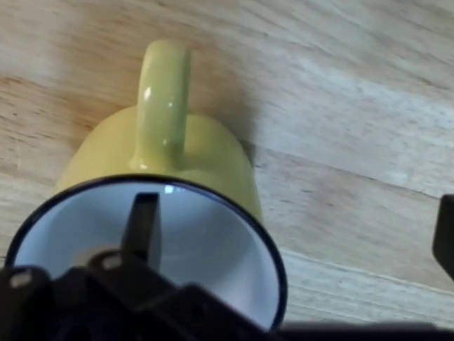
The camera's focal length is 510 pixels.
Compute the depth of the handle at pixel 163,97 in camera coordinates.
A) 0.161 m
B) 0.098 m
A
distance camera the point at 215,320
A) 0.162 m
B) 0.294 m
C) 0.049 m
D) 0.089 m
D
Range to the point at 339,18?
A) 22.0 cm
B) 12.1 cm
A
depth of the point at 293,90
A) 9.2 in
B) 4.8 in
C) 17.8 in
A
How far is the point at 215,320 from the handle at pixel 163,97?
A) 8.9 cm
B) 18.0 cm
A
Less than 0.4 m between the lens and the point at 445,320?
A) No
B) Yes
B
